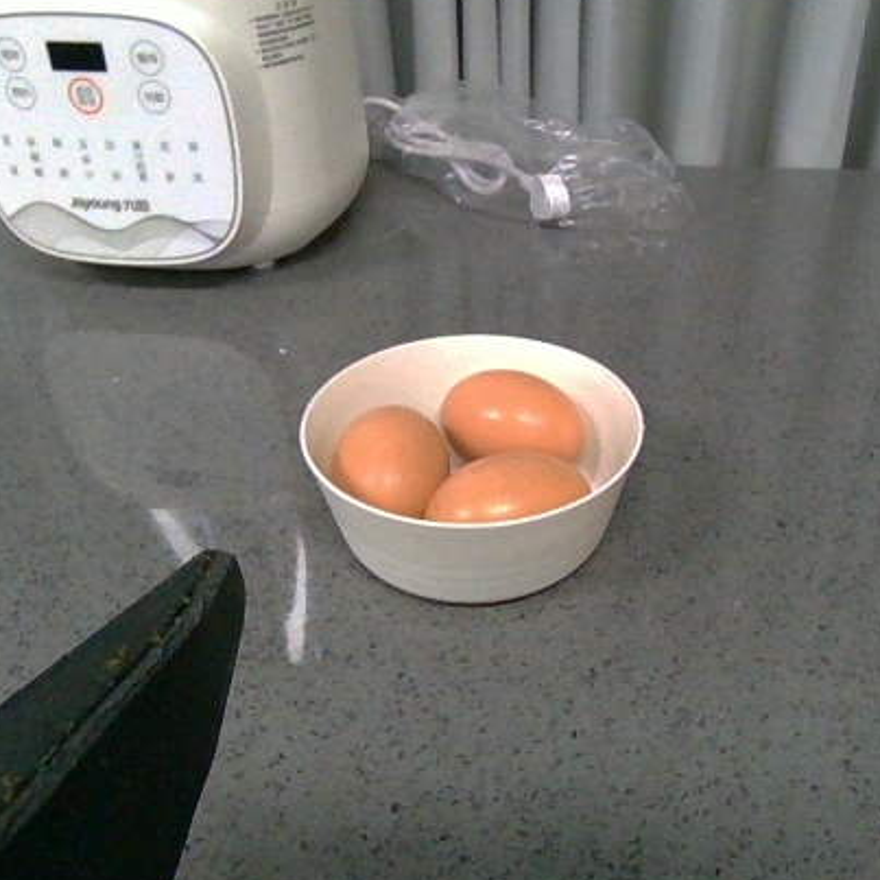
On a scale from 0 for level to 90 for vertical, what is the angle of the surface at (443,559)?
75°

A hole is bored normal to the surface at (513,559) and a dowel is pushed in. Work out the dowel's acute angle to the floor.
15°

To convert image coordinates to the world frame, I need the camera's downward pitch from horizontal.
35°

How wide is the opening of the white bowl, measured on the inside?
11.1 cm

